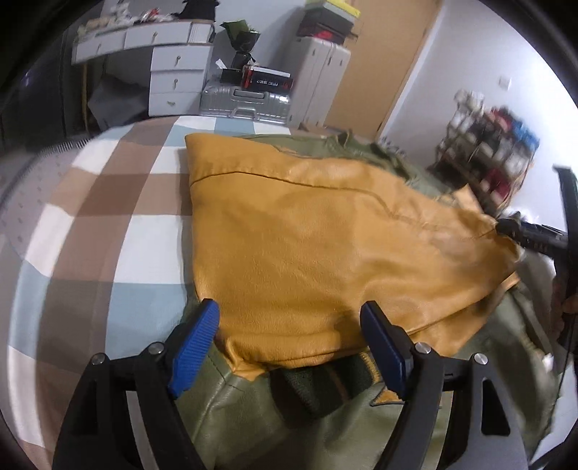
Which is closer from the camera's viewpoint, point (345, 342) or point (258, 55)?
point (345, 342)

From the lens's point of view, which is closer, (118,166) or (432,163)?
(118,166)

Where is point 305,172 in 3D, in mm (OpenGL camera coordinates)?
(13, 58, -172)

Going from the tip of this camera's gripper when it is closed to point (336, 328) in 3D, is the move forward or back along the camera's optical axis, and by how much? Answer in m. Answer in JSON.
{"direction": "back", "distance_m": 0.026}

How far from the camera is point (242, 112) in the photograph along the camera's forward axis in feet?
3.086

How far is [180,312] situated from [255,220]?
68 millimetres

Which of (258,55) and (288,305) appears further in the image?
(258,55)

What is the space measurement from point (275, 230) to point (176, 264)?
0.060 m

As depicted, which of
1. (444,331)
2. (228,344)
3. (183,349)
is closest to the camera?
(183,349)

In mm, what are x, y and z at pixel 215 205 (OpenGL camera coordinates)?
(-46, 25, -135)

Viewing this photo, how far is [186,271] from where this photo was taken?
11.0cm

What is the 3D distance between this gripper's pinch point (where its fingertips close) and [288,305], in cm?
2.4

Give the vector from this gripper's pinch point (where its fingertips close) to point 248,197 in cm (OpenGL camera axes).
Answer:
(-2.6, 6.6, -1.2)

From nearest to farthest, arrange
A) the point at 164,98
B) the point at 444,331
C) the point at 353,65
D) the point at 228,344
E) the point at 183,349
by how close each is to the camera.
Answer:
the point at 183,349 → the point at 228,344 → the point at 444,331 → the point at 164,98 → the point at 353,65

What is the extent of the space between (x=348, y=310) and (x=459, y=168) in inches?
59.23

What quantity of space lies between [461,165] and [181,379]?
1576 millimetres

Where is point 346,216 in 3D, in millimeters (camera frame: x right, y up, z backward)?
(39, 20, -150)

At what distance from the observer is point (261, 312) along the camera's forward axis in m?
0.104

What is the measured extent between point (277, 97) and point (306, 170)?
1.001 meters

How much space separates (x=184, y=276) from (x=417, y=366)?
0.370ft

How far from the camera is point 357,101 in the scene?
5.197 ft

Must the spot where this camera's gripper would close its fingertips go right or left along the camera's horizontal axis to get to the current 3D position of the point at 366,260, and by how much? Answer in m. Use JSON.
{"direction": "right", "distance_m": 0.048}

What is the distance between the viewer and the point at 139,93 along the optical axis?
87.4 cm

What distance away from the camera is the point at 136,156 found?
16.0 centimetres

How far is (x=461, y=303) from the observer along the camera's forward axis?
12.8 centimetres

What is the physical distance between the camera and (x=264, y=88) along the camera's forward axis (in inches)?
34.89

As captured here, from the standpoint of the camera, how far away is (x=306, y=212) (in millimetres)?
146
